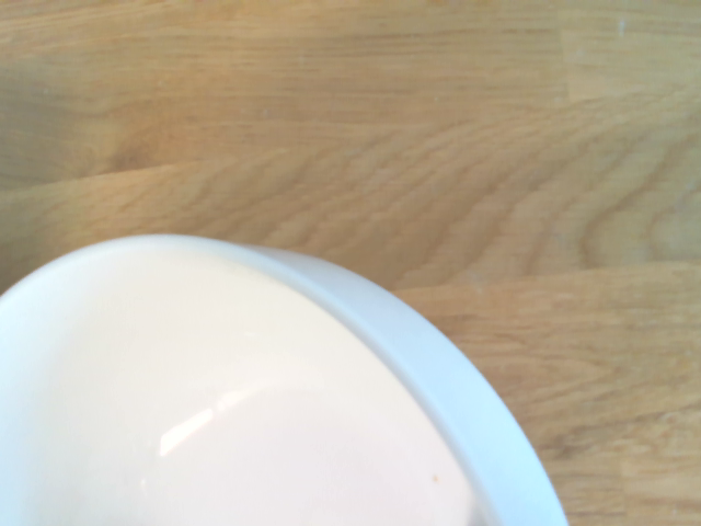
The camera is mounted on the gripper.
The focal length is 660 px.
Which one is deeper in the image, the surface at (597, 381) or the surface at (296, 152)?
The surface at (296, 152)
Which one is deeper in the image, the surface at (79, 53) or the surface at (594, 195)?
The surface at (79, 53)
Which one is deeper in the image, the surface at (547, 100) or the surface at (197, 30)?
The surface at (197, 30)
In this photo, does the surface at (54, 44) lie less than 20 inches from the point the shot was taken from?
Yes
For the log: distance between the surface at (547, 100) and the surface at (79, 53)?
6.4 inches
